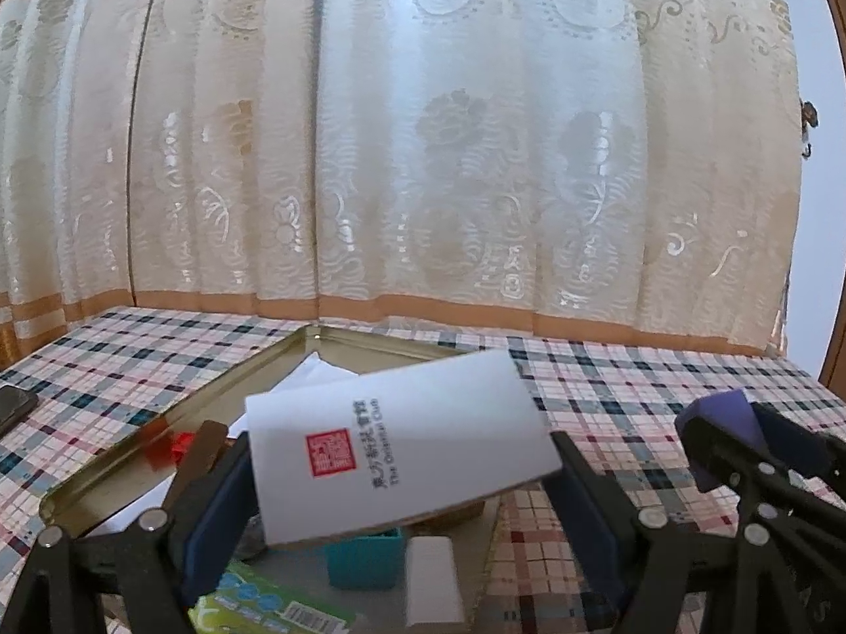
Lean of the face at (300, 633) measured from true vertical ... 88 degrees
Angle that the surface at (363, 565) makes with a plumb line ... 2 degrees
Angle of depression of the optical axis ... 19 degrees
